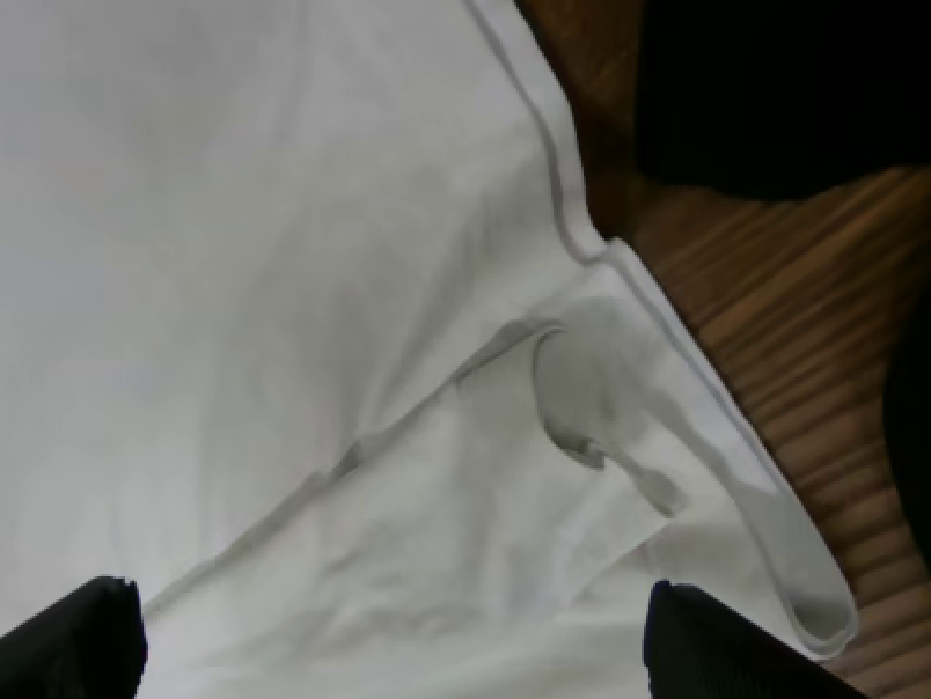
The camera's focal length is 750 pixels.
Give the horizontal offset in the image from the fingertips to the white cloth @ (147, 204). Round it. That's 7 cm left.
